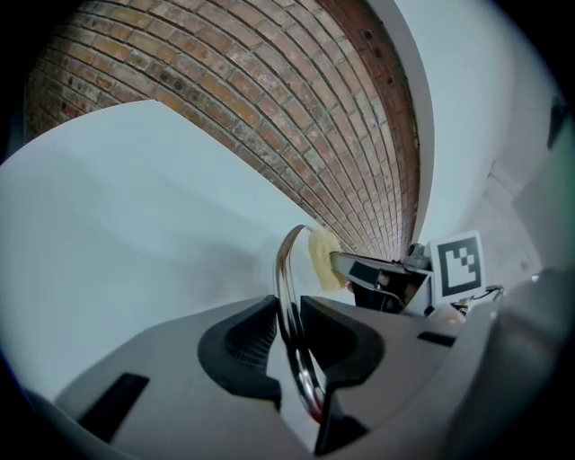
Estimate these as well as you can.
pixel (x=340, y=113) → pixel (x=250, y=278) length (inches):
23.7
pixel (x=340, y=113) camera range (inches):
15.5
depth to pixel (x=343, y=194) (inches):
27.4
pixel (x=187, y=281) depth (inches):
4.5
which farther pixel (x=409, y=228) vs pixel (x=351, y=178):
pixel (x=409, y=228)
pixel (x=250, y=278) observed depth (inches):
7.2
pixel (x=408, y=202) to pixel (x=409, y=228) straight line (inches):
22.2
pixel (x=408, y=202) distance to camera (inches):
34.2
